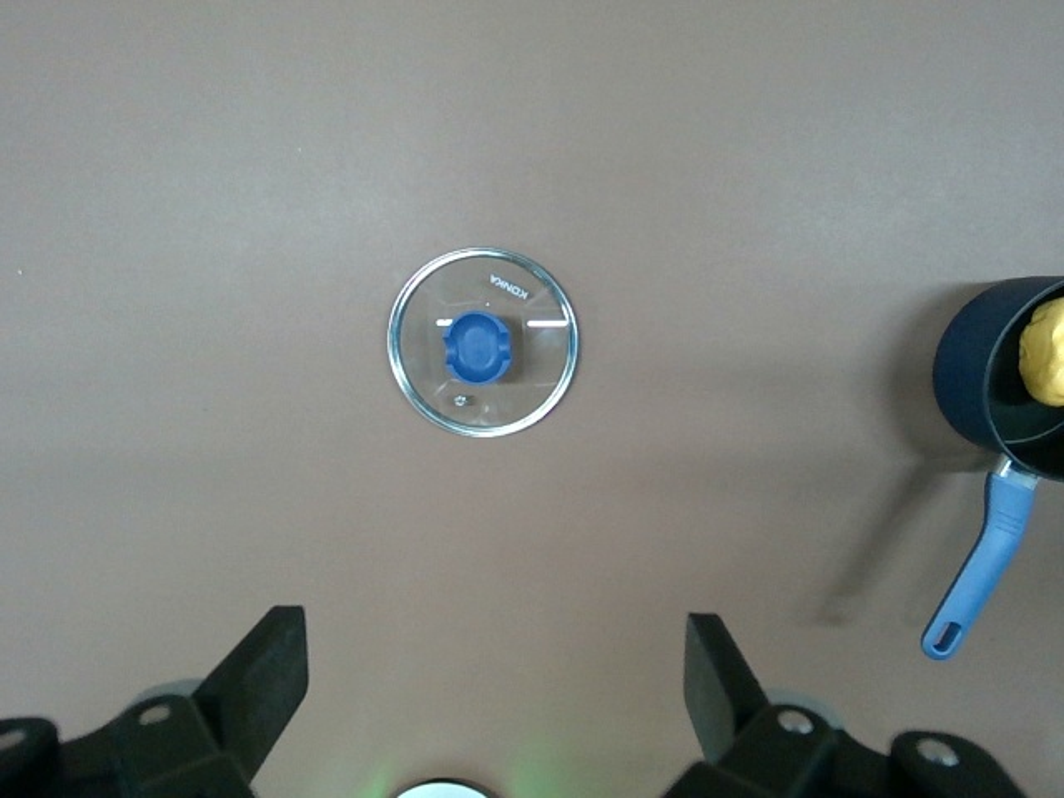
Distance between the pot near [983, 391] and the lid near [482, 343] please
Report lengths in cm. 40.0 cm
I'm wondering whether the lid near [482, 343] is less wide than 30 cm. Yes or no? Yes
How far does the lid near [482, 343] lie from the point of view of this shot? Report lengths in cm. 53.7 cm
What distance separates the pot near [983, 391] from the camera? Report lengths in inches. 19.8 in
